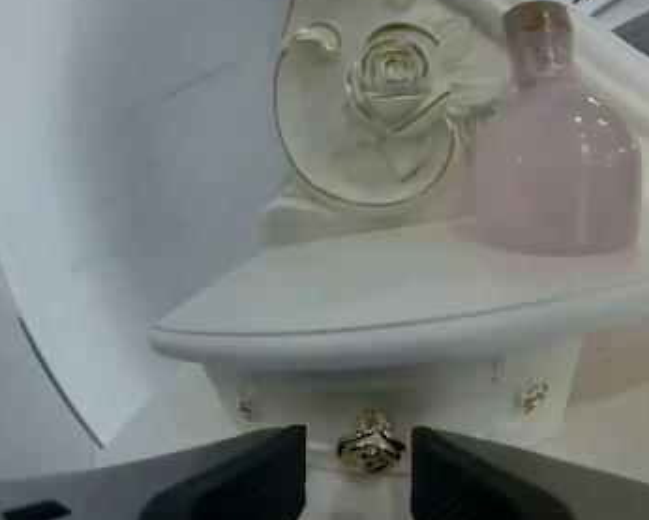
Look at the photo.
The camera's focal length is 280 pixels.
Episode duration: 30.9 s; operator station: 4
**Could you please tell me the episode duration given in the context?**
30.9 s

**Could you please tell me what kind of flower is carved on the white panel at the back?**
A rose

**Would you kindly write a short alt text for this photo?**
Gripper facing an ornate white shelf

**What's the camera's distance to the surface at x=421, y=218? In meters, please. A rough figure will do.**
0.18 m

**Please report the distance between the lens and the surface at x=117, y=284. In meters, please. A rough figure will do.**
0.33 m

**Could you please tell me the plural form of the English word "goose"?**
Geese

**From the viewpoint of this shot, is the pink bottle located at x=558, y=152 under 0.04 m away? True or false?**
false

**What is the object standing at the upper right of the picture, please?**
A corked pink bottle

